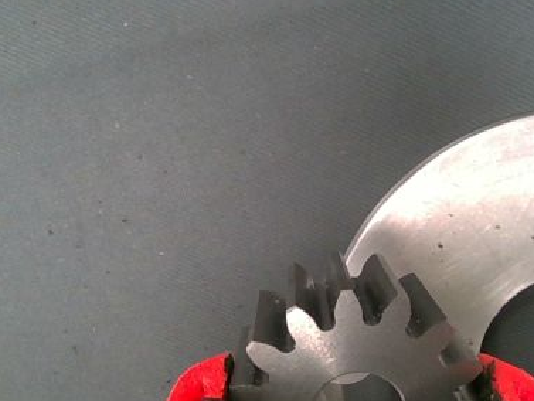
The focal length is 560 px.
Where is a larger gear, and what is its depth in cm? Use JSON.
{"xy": [353, 396], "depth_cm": 9.9}
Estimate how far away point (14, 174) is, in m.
0.156
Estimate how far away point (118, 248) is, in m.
0.160
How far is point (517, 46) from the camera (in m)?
0.146
